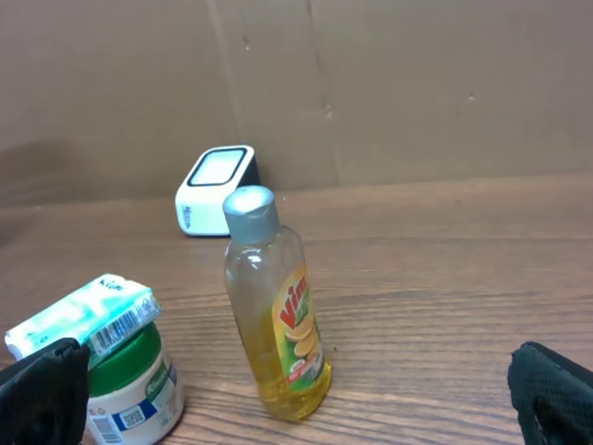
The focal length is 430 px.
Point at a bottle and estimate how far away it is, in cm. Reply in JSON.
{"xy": [267, 287], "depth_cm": 25.5}
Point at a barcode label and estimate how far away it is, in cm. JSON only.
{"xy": [119, 329], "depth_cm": 26.6}
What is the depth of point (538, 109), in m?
0.531
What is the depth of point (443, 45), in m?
0.528
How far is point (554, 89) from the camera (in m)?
0.517
